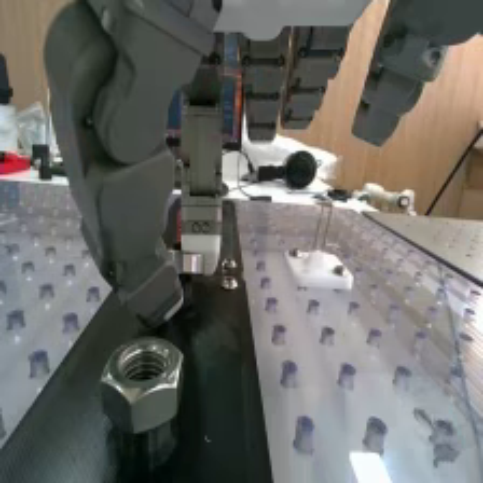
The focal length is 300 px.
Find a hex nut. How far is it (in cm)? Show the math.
Position in the image: (154, 391)
Endpoints: (102, 385), (180, 385)
Apparent span = 180 - 102 = 78 px
Actual span ≈ 1.8 cm
Depth = focal length * actual span / apparent span = 300 * 1.8 / 78 = 6.9 cm
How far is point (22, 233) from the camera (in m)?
0.224
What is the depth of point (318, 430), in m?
0.096
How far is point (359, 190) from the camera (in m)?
2.538
